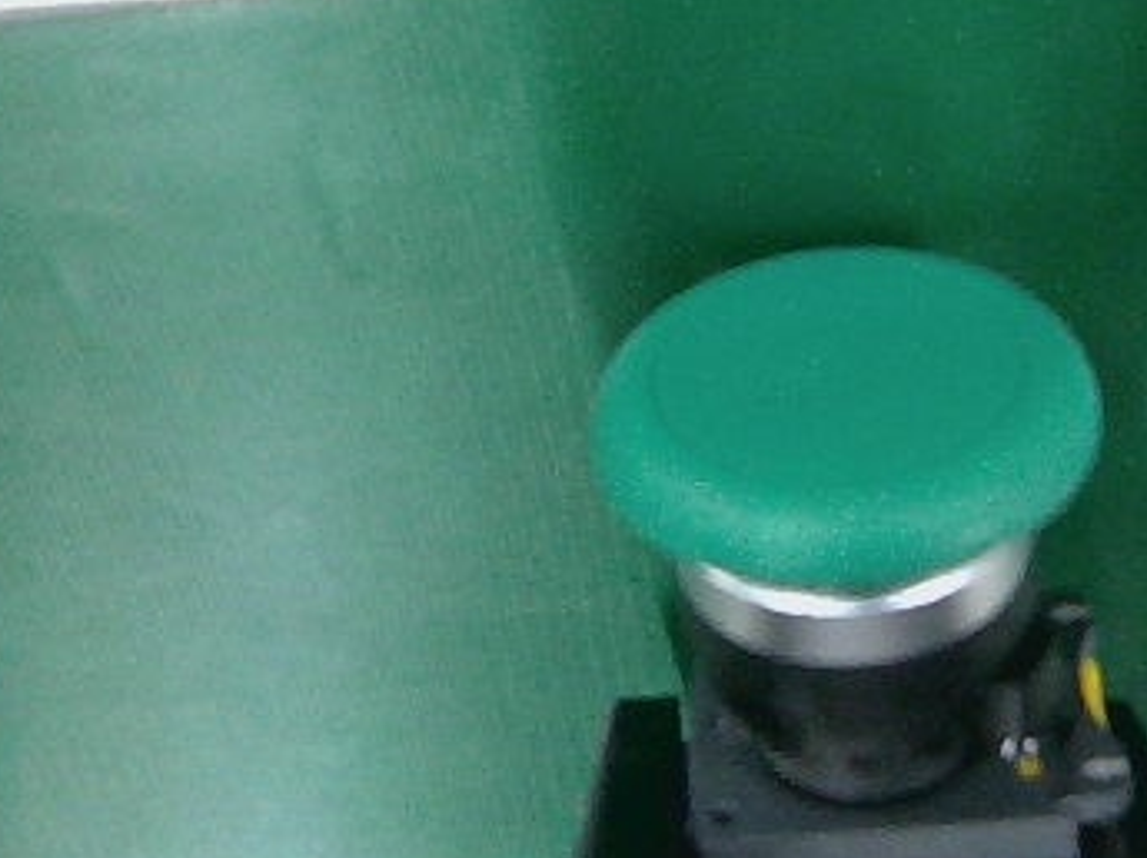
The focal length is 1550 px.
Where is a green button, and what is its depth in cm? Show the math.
Location: (839, 417)
Edges: (596, 420), (1098, 420)
Size in pixels = 1098 - 596 = 502 px
Real size ≈ 4.0 cm
Depth = focal length · real size / size in pixels = 1550 · 4.0 / 502 = 12.4 cm
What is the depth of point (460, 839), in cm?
16.7
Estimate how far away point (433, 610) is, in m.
0.153
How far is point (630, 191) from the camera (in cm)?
13.3
